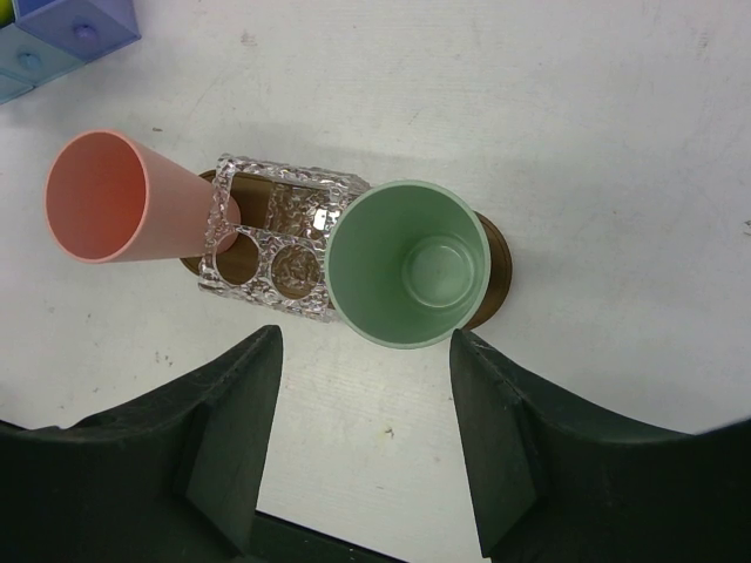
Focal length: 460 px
Is the pink cup located at x=121, y=204 beyond where the jaws end up after a 30cm advance along their pointing direction? Return a boolean. false
Do you know how far the fingertips are from the green cup located at x=407, y=252? roughly 22.5cm
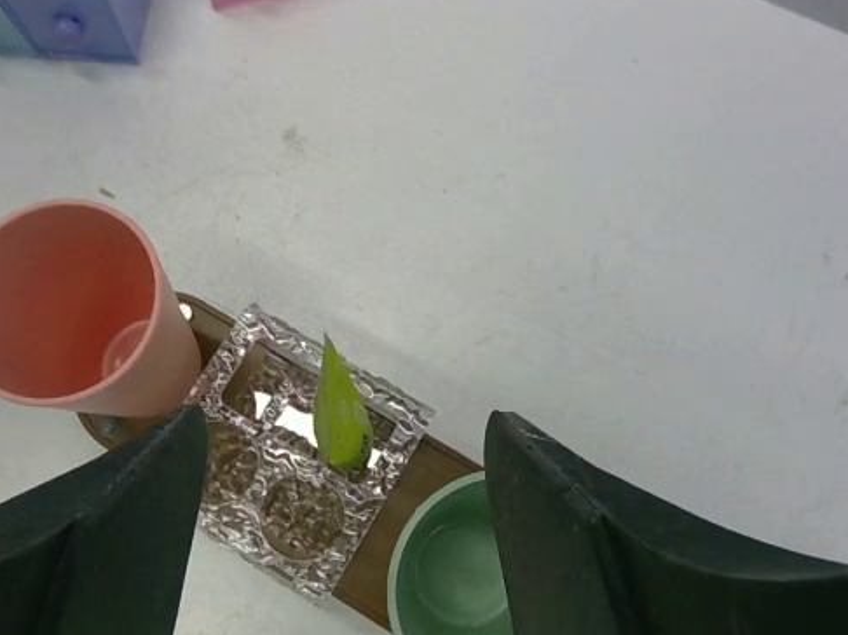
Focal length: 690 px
Is the brown tray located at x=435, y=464 beyond where the jaws end up after a 20cm advance along their pointing direction? Return a boolean. false
Do you know how far the fingertips are from the green cup? roughly 25.3cm
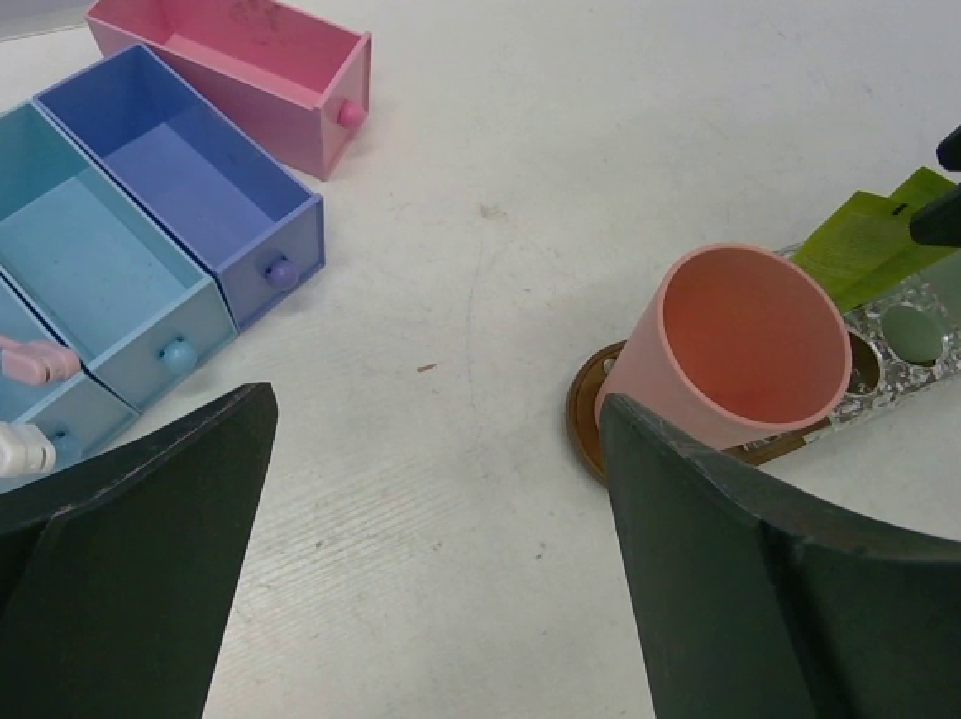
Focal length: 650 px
Is the pink toothbrush located at x=27, y=362 beyond where the jaws end up after a 12cm advance along their pointing direction? Return a boolean. false
Do you know how far the fingertips are from the salmon-pink cup? roughly 24.9cm
